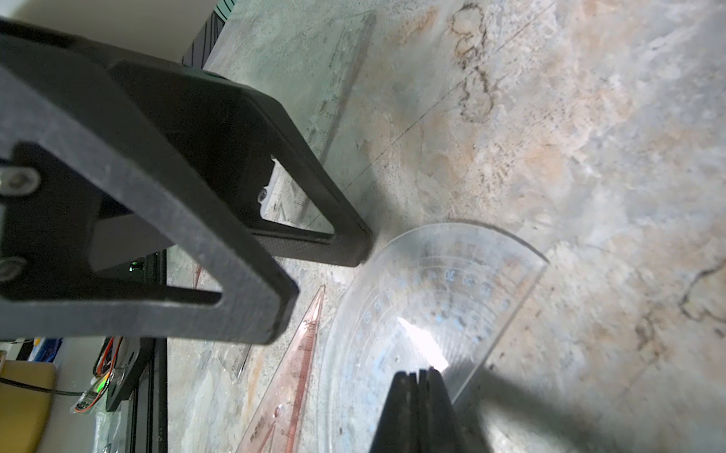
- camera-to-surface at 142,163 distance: 87 millimetres
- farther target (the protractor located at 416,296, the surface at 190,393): The surface at 190,393
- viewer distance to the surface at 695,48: 63 millimetres
